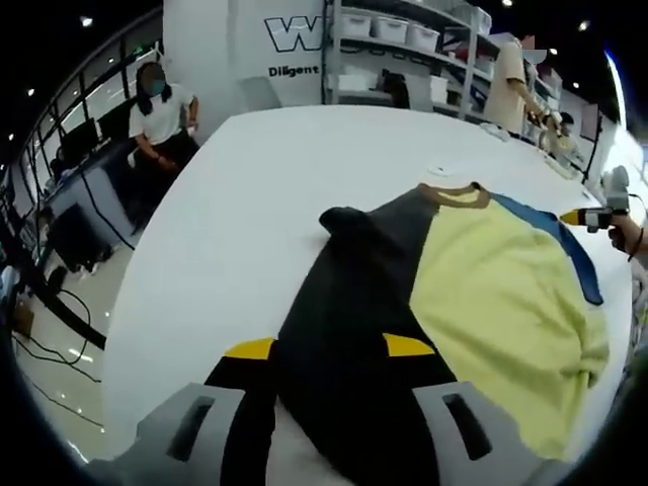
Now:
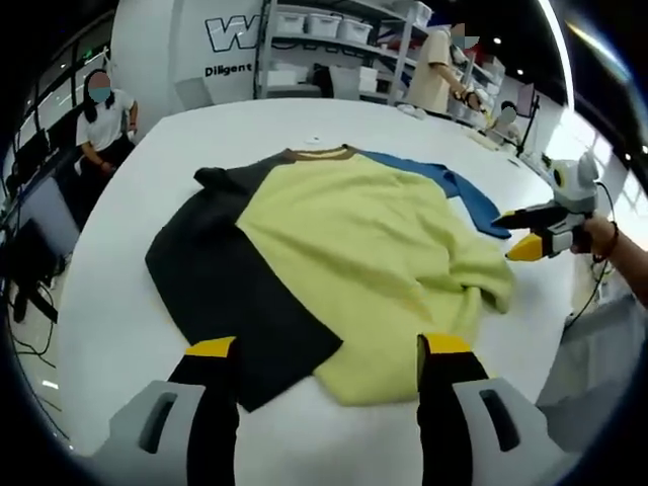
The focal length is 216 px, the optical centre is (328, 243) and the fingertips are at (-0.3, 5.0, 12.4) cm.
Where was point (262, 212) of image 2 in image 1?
[433, 291]
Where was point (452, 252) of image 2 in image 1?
[581, 337]
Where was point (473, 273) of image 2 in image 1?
[589, 357]
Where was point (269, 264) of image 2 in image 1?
[458, 379]
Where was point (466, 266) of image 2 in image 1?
[588, 352]
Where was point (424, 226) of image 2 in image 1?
[561, 304]
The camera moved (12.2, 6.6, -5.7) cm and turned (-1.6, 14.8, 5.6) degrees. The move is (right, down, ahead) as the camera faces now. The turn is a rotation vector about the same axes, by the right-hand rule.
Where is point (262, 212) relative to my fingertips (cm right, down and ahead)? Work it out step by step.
Match in image 1: (433, 291)
Lens distortion: too large to triangulate
Depth ≈ 23.3 cm
Right of the camera ≈ -7.4 cm
Down from the camera ≈ -3.5 cm
Offset = (right, down, depth) - fingertips = (-7.4, -3.5, 23.3) - (-0.3, 5.0, 12.4) = (-7.1, -8.5, 10.9) cm
Is that point where the fingertips would close? no
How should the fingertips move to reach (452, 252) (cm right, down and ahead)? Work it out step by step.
Match in image 1: (581, 337)
Lens distortion: too large to triangulate
Depth ≈ 20.9 cm
Right of the camera ≈ 13.6 cm
Down from the camera ≈ 1.0 cm
Offset = (right, down, depth) - fingertips = (13.6, 1.0, 20.9) - (-0.3, 5.0, 12.4) = (13.9, -4.0, 8.5) cm
Is that point where the fingertips would close? no
